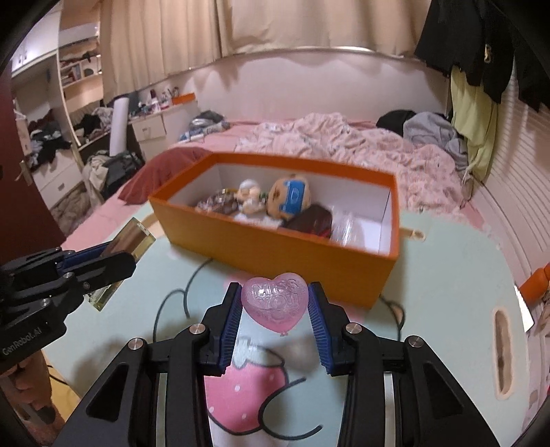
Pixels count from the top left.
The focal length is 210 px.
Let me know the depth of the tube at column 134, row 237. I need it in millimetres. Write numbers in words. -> one hundred twenty millimetres
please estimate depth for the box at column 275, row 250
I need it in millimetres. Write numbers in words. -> one hundred fifty-five millimetres
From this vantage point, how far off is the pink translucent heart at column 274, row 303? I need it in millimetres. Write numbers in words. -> one hundred eight millimetres
